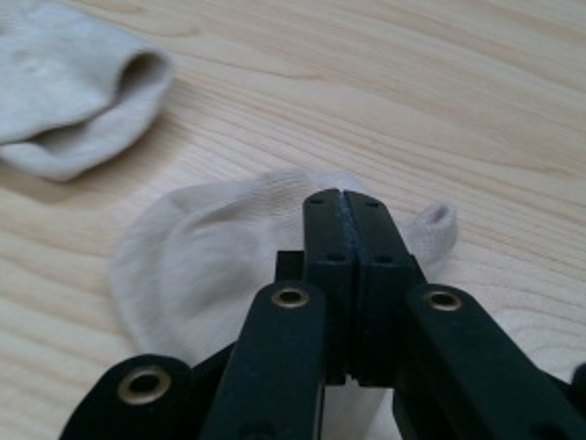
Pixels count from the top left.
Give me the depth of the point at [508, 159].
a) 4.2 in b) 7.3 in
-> b)
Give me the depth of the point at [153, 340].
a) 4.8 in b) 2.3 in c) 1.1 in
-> a)
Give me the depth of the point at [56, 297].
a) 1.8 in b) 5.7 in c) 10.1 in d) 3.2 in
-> b)
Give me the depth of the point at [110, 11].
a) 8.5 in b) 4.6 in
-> a)
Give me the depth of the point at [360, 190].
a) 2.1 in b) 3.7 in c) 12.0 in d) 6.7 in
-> d)
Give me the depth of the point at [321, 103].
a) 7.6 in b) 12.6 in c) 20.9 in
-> a)
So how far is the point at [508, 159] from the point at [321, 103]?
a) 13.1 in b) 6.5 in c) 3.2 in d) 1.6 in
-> c)
